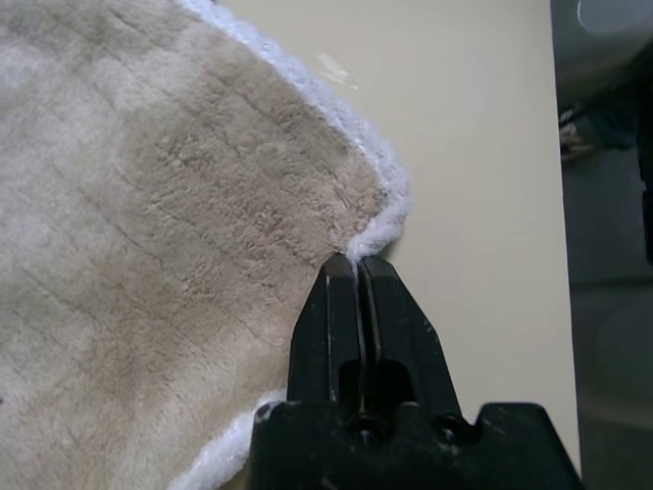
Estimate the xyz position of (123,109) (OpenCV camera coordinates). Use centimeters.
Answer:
(-7.8, -5.3, 15.5)

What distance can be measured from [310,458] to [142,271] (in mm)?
100

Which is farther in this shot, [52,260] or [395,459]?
[52,260]

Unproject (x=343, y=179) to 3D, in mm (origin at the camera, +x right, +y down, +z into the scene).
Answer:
(6, -25, 146)

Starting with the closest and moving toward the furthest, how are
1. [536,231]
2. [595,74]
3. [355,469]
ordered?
[355,469], [536,231], [595,74]

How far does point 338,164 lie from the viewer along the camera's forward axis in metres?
0.147

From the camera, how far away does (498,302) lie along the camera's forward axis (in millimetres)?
119

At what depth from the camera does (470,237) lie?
12.2 cm

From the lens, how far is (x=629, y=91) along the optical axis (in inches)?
11.79

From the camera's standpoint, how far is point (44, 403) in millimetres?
135

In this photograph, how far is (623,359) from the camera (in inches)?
9.83

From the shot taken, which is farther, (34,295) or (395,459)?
(34,295)

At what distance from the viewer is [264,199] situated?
5.79 inches

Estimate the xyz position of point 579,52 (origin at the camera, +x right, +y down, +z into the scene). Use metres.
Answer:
(0.184, -0.142, 0.294)

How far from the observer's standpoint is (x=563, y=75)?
306 millimetres

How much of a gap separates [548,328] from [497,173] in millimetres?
49

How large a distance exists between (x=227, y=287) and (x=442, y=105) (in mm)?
95

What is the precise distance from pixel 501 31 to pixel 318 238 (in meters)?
0.092

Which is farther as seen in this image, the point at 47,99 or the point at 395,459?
the point at 47,99

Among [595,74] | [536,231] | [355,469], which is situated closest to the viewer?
[355,469]

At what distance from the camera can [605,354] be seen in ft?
0.849

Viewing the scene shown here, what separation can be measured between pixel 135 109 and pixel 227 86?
36 mm

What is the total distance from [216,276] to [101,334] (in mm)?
44
